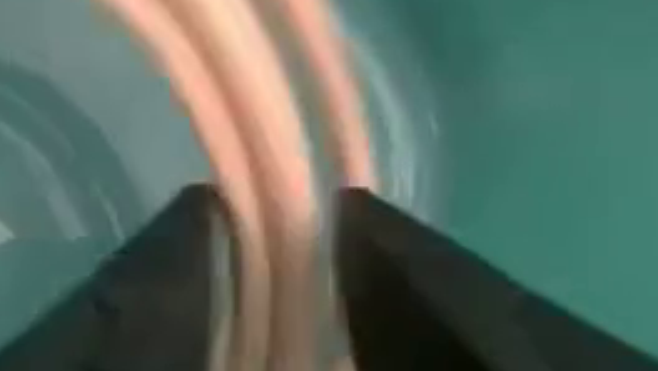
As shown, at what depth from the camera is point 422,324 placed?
81 mm

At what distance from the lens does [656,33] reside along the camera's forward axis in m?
0.152

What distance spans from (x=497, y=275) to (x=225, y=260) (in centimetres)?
4.2

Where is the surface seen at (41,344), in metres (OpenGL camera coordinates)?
(-0.023, -0.013, -0.064)

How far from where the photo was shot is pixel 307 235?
112 millimetres

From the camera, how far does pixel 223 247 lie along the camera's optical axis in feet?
0.370

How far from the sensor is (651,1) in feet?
0.494

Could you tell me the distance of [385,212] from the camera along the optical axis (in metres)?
0.099

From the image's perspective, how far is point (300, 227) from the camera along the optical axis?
0.112 m

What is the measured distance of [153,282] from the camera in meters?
0.076

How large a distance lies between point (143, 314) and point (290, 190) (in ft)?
0.142

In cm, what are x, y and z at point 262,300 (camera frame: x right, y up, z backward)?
(-0.9, -1.5, -11.4)

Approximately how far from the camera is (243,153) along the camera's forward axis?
0.110 metres

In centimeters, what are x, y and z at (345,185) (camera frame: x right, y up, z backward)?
(0.2, 0.0, -11.7)

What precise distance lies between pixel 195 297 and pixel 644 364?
3.9cm
